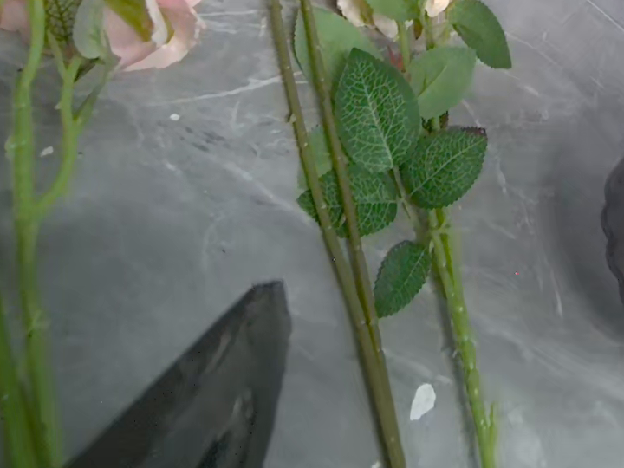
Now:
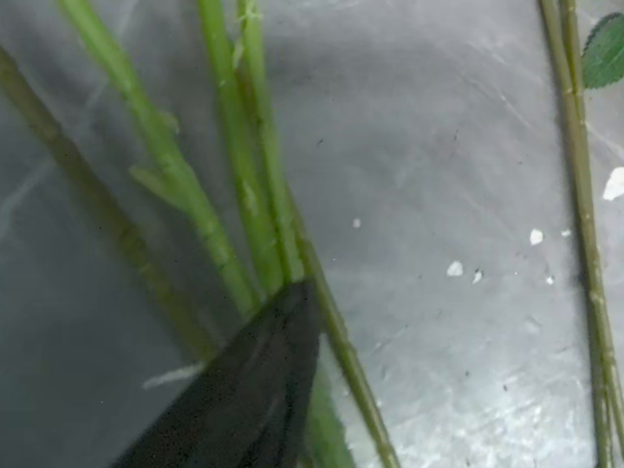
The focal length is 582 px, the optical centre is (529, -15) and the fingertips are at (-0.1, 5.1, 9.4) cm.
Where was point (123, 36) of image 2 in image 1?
out of view
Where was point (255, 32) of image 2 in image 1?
[40, 341]
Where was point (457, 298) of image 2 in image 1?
out of view
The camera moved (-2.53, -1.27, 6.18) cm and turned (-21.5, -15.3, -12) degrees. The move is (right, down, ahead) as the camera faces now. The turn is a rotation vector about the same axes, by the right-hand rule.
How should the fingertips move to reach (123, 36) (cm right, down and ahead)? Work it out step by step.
In image 1: out of view, so can't triangulate
Estimated depth ~ 13.2 cm
Right of the camera = (x - centre x) * depth / focal length = (123 - 529) * 13.2 / 582 = -9.2 cm
Down from the camera = (y - centre y) * depth / focal length = (36 - (-15)) * 13.2 / 582 = 1.2 cm
Offset = (right, down, depth) - fingertips = (-9.2, 1.2, 13.2) - (-0.1, 5.1, 9.4) = (-9.1, -3.9, 3.8) cm
Between the fingers? no
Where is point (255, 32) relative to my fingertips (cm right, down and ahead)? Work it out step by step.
In image 1: (40, 341)
Lens distortion: small, but non-square pixels can throw off triangulation
Estimated depth ~ 13.6 cm
Right of the camera = (x - centre x) * depth / focal length = (255 - 529) * 13.6 / 582 = -6.4 cm
Down from the camera = (y - centre y) * depth / focal length = (32 - (-15)) * 13.6 / 582 = 1.1 cm
Offset = (right, down, depth) - fingertips = (-6.4, 1.1, 13.6) - (-0.1, 5.1, 9.4) = (-6.3, -4.0, 4.2) cm
Between the fingers? no
